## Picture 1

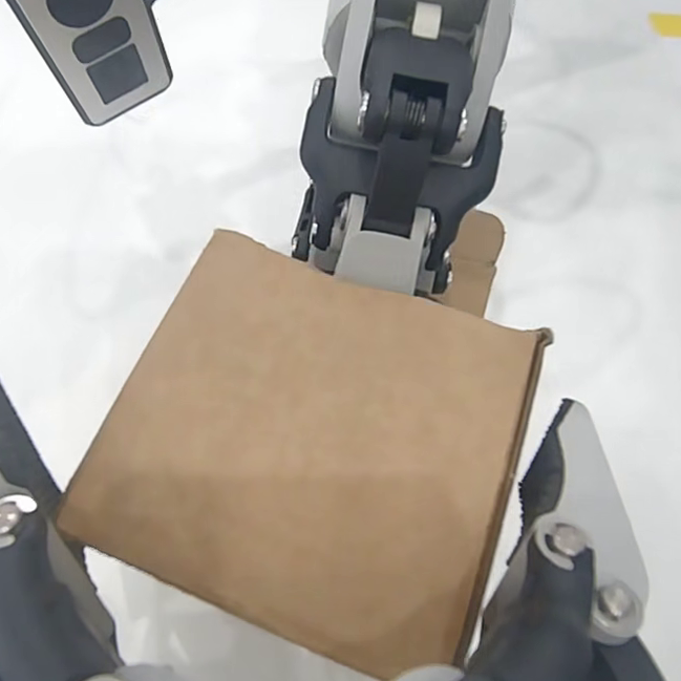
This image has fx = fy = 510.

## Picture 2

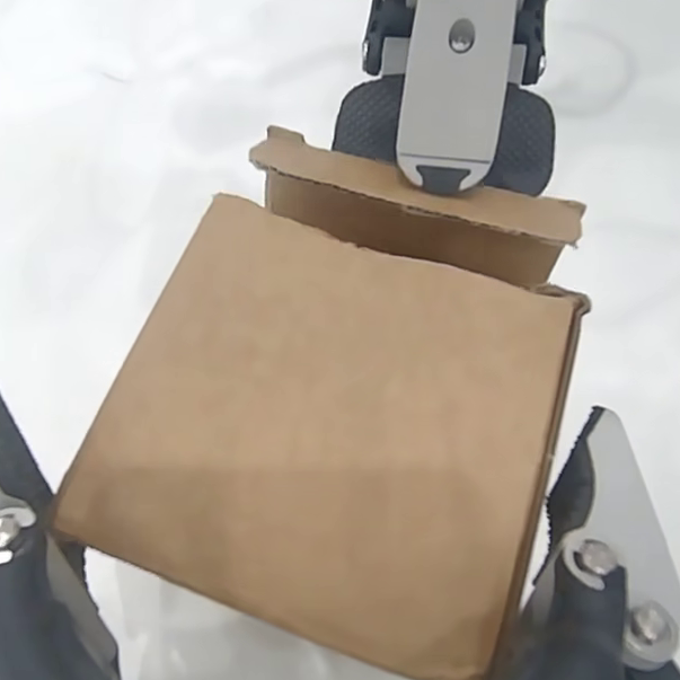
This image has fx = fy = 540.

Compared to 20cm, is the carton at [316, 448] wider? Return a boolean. false
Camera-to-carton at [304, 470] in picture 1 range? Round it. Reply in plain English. Close to 10cm.
